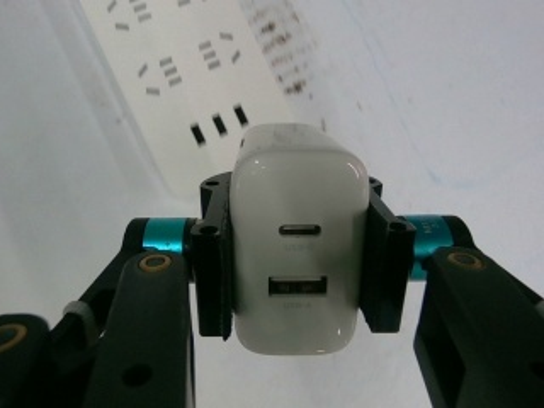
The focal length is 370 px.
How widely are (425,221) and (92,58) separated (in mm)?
228

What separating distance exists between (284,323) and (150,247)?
0.04m

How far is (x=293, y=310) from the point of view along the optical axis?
0.10m

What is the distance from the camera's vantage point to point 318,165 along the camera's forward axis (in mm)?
87

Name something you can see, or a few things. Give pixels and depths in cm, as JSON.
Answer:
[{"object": "charger", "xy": [298, 247], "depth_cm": 9.1}, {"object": "strip", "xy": [181, 77], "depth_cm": 21.3}]

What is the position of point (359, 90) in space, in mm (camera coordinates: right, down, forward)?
(61, -80, 264)

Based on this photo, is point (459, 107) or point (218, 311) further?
point (459, 107)

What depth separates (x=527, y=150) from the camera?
11.30 inches

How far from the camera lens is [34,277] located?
0.713ft

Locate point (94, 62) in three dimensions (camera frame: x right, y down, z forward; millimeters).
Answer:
(-115, -92, 231)

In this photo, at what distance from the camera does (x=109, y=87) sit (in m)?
0.23

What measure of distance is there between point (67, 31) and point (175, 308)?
0.790 feet

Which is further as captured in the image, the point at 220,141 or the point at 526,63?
the point at 526,63

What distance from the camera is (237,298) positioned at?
3.81 inches

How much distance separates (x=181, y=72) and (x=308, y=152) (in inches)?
6.10

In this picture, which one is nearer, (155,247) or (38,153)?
(155,247)

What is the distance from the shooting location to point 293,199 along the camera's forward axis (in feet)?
0.29

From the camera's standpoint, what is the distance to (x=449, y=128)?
0.28 metres
